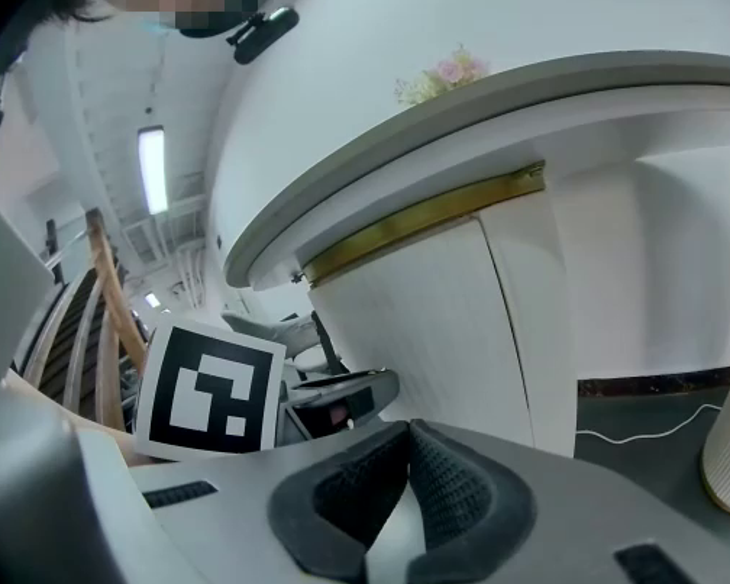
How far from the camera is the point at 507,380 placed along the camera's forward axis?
0.178 metres

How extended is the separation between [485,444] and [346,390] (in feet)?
0.384

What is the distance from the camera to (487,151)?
90 millimetres

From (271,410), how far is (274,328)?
0.742m

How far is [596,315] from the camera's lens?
413mm

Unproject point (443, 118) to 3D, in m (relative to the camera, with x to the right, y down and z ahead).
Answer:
(0.033, -0.082, 0.084)

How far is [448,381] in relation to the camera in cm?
19.4

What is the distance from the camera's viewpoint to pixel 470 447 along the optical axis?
0.065 m

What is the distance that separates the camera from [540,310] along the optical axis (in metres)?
0.176

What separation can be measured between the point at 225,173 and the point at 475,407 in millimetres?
2595

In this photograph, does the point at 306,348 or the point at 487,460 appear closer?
the point at 487,460

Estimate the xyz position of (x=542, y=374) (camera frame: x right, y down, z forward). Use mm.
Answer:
(193, 90, 182)

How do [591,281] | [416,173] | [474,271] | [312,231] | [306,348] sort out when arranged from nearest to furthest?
[416,173], [312,231], [474,271], [591,281], [306,348]

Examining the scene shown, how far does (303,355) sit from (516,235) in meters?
0.995

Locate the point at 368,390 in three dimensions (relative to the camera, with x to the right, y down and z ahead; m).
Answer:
(0.001, 0.083, 0.176)

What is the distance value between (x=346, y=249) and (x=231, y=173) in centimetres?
222.2

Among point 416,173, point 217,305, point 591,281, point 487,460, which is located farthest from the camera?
point 217,305

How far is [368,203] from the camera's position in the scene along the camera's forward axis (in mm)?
125

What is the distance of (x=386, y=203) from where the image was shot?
0.138m

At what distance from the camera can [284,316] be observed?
82.87 inches

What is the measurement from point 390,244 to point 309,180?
10.0 centimetres

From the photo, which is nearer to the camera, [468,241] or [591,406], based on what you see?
[468,241]

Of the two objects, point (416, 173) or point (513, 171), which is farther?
point (513, 171)
